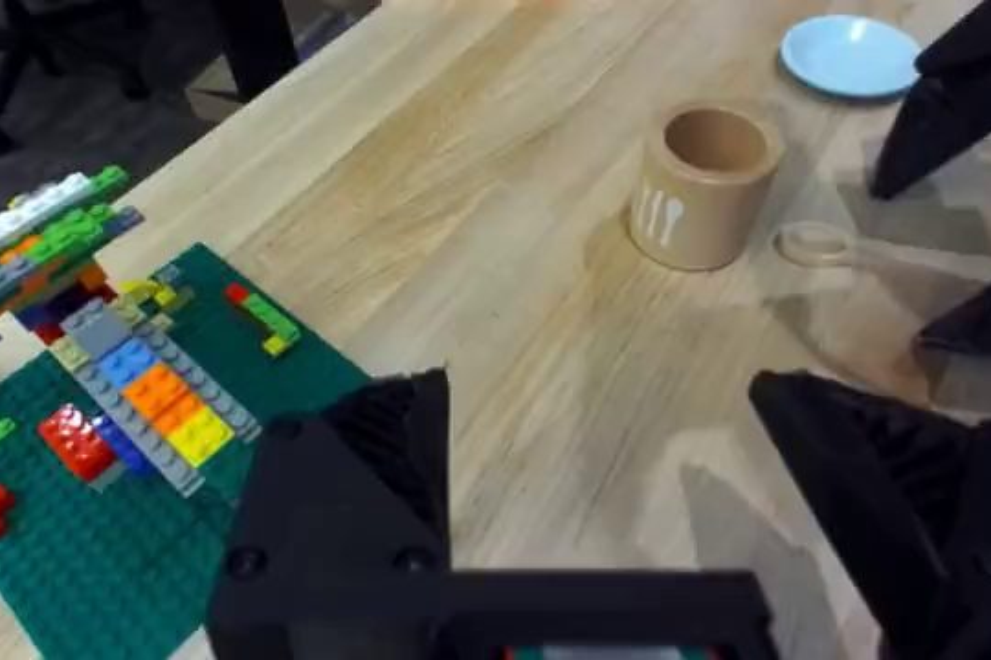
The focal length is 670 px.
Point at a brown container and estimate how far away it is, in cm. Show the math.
Location: (714, 143)
Endpoints: (668, 264), (730, 105)
Span in the image = sqrt((730 - 668)^2 + (264 - 105)^2) = 171 px
Physical span ≈ 7.7 cm
Depth = focal length * physical span / span in the image = 670 * 7.7 / 171 = 30.2 cm
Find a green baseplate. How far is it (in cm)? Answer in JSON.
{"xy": [101, 561], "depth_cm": 26.0}
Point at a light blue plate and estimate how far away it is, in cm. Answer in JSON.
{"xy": [848, 54], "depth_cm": 40.9}
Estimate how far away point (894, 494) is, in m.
0.151
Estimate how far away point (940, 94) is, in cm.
30.5
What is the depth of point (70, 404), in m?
0.304
